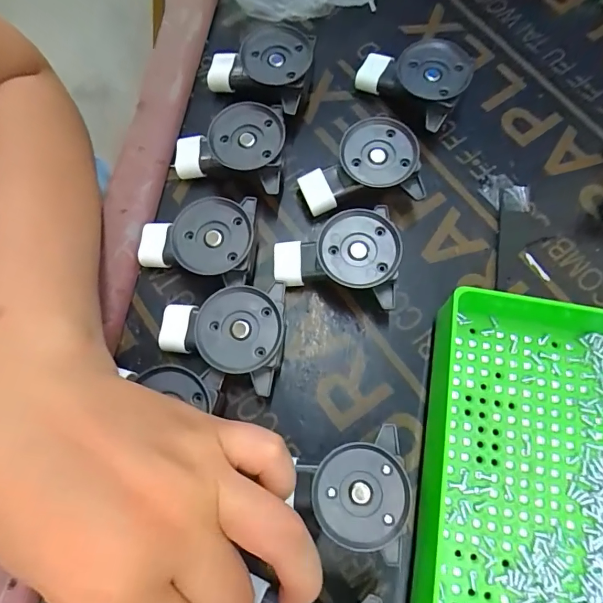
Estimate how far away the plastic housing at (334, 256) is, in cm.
22.5
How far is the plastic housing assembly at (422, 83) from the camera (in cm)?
25.9
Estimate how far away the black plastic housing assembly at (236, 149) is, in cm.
24.2
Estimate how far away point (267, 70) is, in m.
0.242
